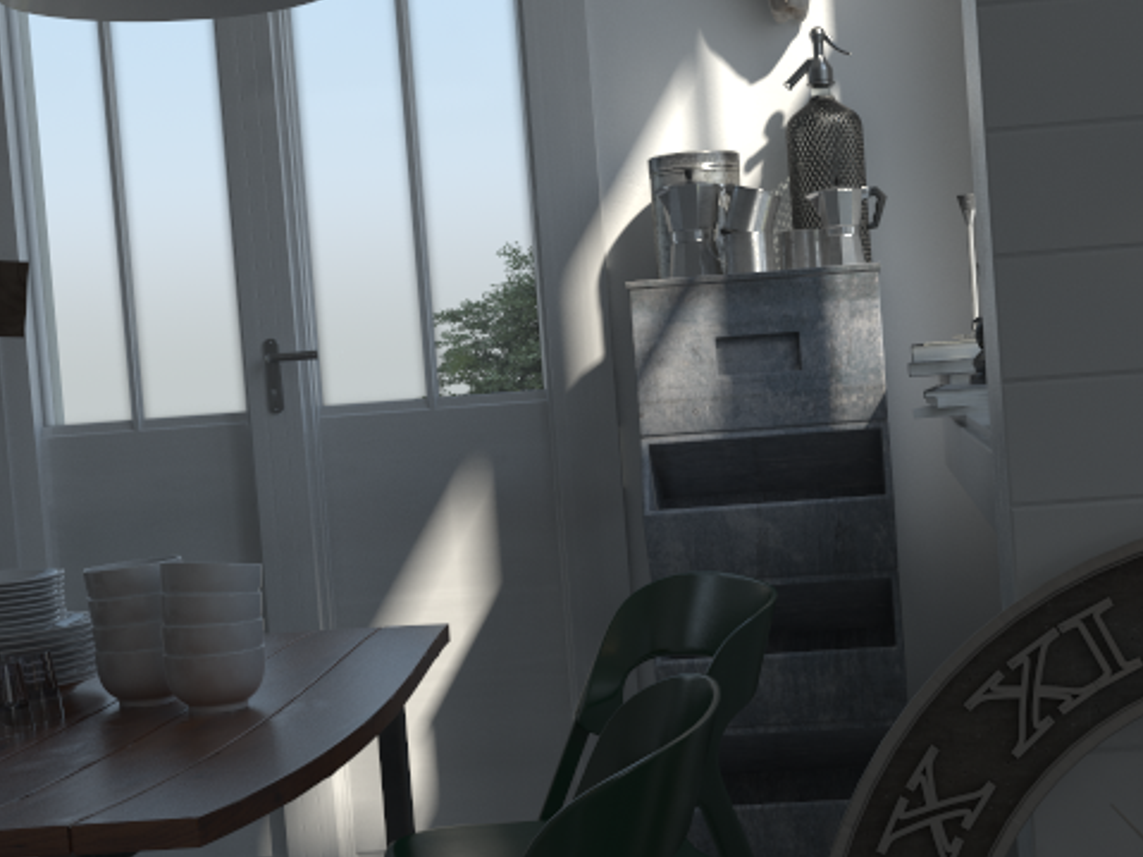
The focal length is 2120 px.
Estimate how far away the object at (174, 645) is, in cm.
305.0
